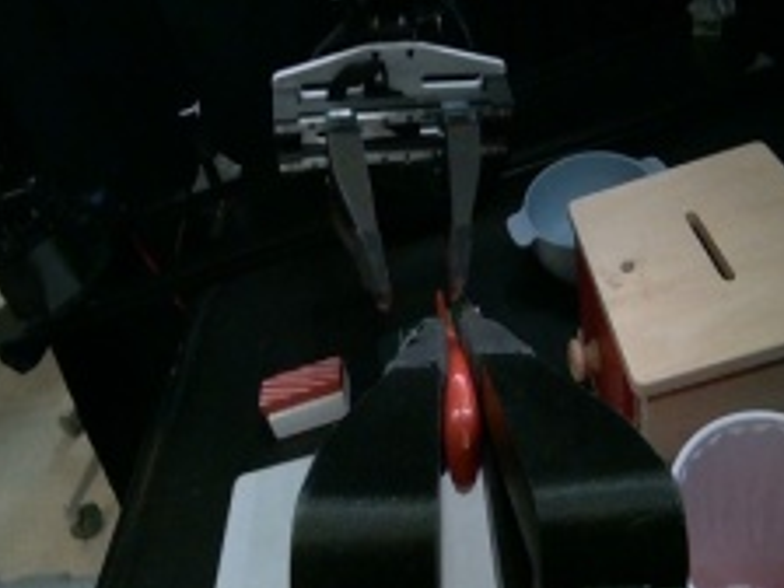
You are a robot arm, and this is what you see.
How far into the scene is the pinkish-red block, counting from the camera (cm)?
51 cm
How much does the pinkish-red block measure along its longest side (cm)?
8 cm
